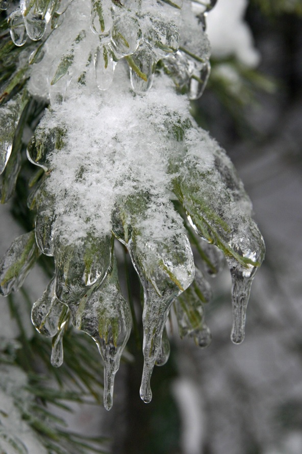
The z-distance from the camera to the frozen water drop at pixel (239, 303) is 222 millimeters.
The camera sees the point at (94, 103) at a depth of 229 millimeters.
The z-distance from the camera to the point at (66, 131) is 224 millimeters.
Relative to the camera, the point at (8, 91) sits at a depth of 239 millimeters.
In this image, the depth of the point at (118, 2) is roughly 225 millimeters.
